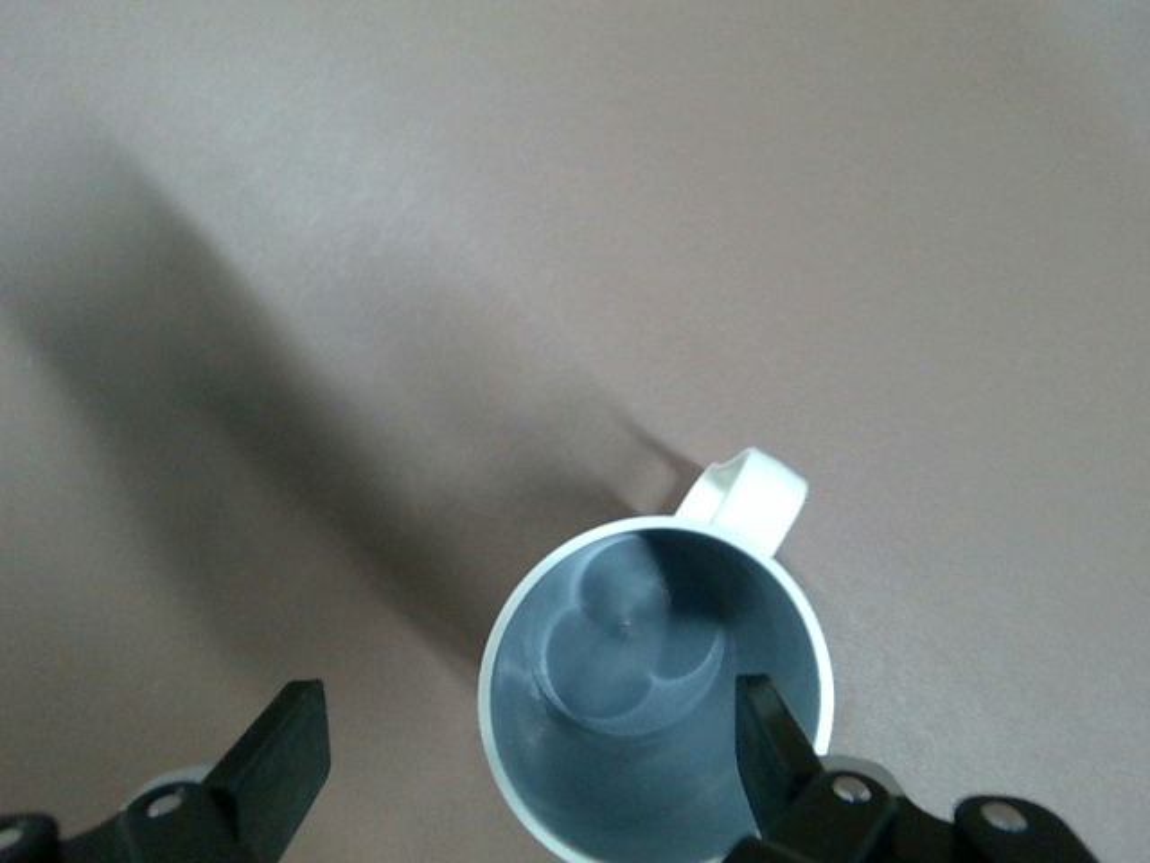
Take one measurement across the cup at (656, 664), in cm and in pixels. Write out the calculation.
Real size ≈ 9.2 cm
Endpoints: (478, 689), (825, 642)
Size in the image = √((825 − 478)² + (689 − 642)²) = 350 px
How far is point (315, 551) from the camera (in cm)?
25.7
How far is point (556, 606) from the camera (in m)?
0.242
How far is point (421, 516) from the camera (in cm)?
25.9
